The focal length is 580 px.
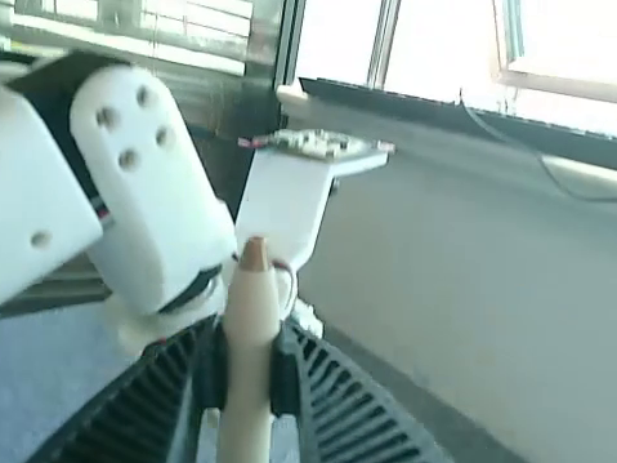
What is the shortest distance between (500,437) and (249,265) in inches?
20.33

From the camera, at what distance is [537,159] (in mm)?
490

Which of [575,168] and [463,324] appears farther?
[463,324]

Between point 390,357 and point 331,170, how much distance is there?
0.516 metres

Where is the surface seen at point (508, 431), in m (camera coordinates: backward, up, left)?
(-0.556, -0.187, -0.186)

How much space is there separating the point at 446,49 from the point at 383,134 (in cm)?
29.7

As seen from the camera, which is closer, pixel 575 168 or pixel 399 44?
pixel 575 168

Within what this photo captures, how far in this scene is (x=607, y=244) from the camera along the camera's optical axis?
1.573ft

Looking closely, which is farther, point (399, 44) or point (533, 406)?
point (399, 44)

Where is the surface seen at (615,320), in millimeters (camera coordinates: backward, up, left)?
(-481, -71, -247)

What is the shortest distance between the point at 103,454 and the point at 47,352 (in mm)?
541

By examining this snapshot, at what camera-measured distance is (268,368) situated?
0.124 m

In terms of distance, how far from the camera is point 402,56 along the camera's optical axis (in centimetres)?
82.5

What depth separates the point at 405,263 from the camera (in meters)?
0.643

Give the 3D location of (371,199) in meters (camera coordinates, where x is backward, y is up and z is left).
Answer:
(-0.674, 0.037, -0.073)

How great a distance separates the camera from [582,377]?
0.503 meters

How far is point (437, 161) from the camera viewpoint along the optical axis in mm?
601

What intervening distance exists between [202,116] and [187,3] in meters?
0.133

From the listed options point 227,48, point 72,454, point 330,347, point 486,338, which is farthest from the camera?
point 227,48

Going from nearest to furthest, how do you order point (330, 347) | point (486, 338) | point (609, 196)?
point (330, 347)
point (609, 196)
point (486, 338)

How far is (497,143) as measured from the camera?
516 millimetres

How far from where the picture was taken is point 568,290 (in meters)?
0.508

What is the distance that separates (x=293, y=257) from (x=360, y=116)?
488 millimetres
